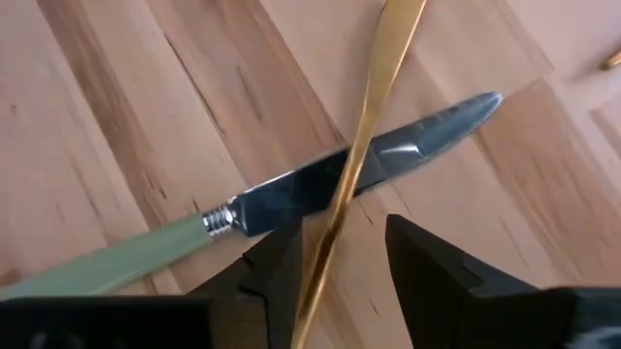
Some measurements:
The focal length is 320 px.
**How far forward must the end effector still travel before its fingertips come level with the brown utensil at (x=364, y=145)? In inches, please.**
1.1 inches in the pointing direction.

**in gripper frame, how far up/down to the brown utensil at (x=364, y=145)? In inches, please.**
Shift 0.9 inches up.

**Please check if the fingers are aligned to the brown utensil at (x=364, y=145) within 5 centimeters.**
Yes

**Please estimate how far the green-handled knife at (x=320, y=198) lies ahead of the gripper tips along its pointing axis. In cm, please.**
Estimated 1.9 centimeters.

